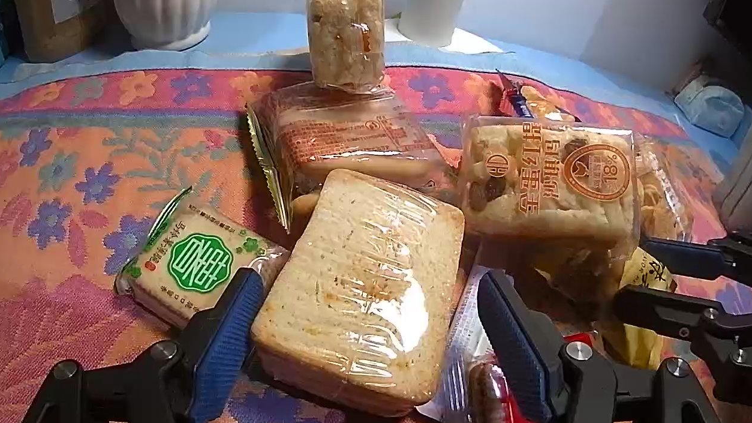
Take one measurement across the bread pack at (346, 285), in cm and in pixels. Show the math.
Physical size ≈ 5.3 cm
Endpoints: (287, 262), (448, 325)
Size in the image = √((448 − 287)² + (325 − 262)²) = 173 px
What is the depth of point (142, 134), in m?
0.175
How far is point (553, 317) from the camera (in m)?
0.147
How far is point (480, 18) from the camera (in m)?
0.375
